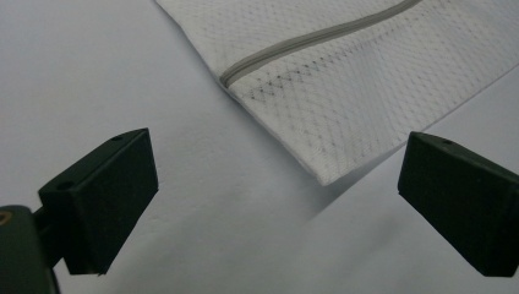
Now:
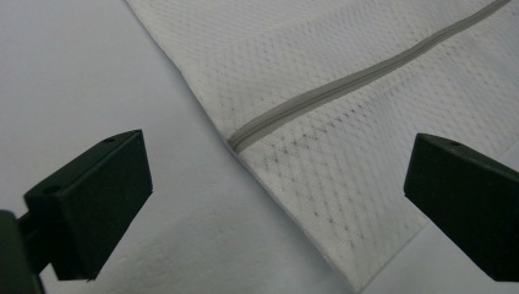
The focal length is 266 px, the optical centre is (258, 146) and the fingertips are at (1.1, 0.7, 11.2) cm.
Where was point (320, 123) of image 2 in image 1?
[303, 61]
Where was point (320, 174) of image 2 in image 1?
[298, 98]
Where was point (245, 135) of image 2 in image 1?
[234, 71]
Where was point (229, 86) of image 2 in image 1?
[222, 36]
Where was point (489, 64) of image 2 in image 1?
[474, 14]
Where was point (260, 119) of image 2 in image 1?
[248, 58]
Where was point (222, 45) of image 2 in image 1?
[218, 5]
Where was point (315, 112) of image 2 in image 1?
[299, 53]
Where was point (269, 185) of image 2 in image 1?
[254, 110]
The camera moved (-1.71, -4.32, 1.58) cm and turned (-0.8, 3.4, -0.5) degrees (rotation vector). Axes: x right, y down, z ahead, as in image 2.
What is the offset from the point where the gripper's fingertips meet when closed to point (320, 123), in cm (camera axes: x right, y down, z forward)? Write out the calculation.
Match in image 1: (303, 61)
Lens distortion: small
Corrected for the turn = (303, 61) rotated by (0.8, -3.4, 0.5) degrees = (288, 58)
Shift in y = 58 - 123 = -65 px
Pixels from centre = 58 - 146 = -88 px
Depth = (focal length × move down - pixels from centre × move ahead) / shift = (266 × (-4.32) - (-88) × 1.58) / (-65) = (-1149.12 - (-139.04)) / (-65) = -1010.08 / (-65) = 15.5 cm
Right of the camera = (x - centre x) × depth / focal length = (320 - 258) × 15.5 / 266 = 3.6 cm
Down from the camera = (y - centre y) × depth / focal length = (123 - 146) × 15.5 / 266 = -1.3 cm
Offset = (right, down, depth) - fingertips = (3.6, -1.3, 15.5) - (1.1, 0.7, 11.2) = (2.5, -2.0, 4.3) cm
Would the fingertips close on that exact spot? no
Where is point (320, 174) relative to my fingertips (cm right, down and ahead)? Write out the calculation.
Match in image 1: (298, 98)
Lens distortion: small
Corrected for the turn = (298, 98) rotated by (0.8, -3.4, 0.5) degrees = (282, 95)
Shift in y = 95 - 174 = -79 px
Pixels from centre = 95 - 146 = -51 px
Depth = (focal length × move down - pixels from centre × move ahead) / shift = (266 × (-4.32) - (-51) × 1.58) / (-79) = (-1149.12 - (-80.58)) / (-79) = -1068.54 / (-79) = 13.5 cm
Right of the camera = (x - centre x) × depth / focal length = (320 - 258) × 13.5 / 266 = 3.1 cm
Down from the camera = (y - centre y) × depth / focal length = (174 - 146) × 13.5 / 266 = 1.4 cm
Offset = (right, down, depth) - fingertips = (3.1, 1.4, 13.5) - (1.1, 0.7, 11.2) = (2.0, 0.7, 2.3) cm
Would the fingertips close on that exact spot? no
